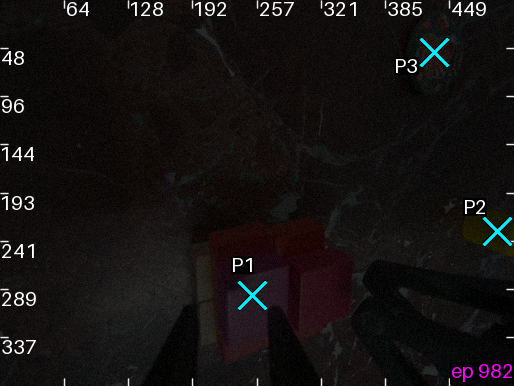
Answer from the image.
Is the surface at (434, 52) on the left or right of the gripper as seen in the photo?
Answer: Right for the surface at (434, 52).
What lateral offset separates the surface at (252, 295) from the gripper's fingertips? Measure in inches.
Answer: Looks like 0.3 in to the right.
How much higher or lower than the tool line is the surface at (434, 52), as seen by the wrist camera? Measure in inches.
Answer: Shift 3.0 in up to line up.
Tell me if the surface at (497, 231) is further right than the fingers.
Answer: Yes
